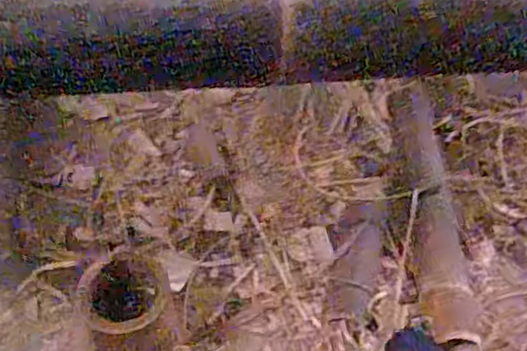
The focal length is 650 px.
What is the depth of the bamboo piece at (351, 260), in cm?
74.0
